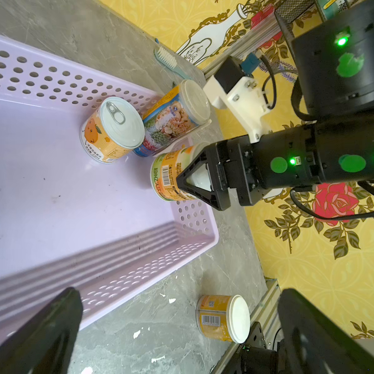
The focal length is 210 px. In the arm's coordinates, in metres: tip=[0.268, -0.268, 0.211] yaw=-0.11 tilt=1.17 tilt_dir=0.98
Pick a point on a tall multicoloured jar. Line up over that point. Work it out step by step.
Tall multicoloured jar: pixel (174, 119)
Spot straight below the gripper: (33, 299)
Error right in the image ≈ 0.095 m
Error up in the image ≈ 0.228 m
Image right, in the arm's axes = (cos(yaw), sin(yaw)) = (cos(-0.11), sin(-0.11)) = (0.994, -0.110)
Image up, in the arm's axes = (-sin(yaw), cos(yaw)) = (0.110, 0.994)
Move = error right × image right + error up × image up = 0.095 × (0.994, -0.110) + 0.228 × (0.110, 0.994) = (0.120, 0.216) m
Goal = tip + move = (0.268, -0.268) + (0.120, 0.216) = (0.388, -0.052) m
Length of the move = √(0.120² + 0.216²) = 0.247 m
Lined up already (within 0.02 m)? 0.247 ≥ 0.02, so no
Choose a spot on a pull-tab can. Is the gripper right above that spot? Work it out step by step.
Pull-tab can: pixel (111, 130)
Spot straight below the gripper: (33, 299)
Error right in the image ≈ 0.023 m
Error up in the image ≈ 0.193 m
Image right, in the arm's axes = (cos(yaw), sin(yaw)) = (cos(-0.11), sin(-0.11)) = (0.994, -0.110)
Image up, in the arm's axes = (-sin(yaw), cos(yaw)) = (0.110, 0.994)
Move = error right × image right + error up × image up = 0.023 × (0.994, -0.110) + 0.193 × (0.110, 0.994) = (0.044, 0.189) m
Goal = tip + move = (0.268, -0.268) + (0.044, 0.189) = (0.312, -0.079) m
Length of the move = √(0.044² + 0.189²) = 0.194 m
Lined up (within 0.02 m)? 0.194 ≥ 0.02, so no
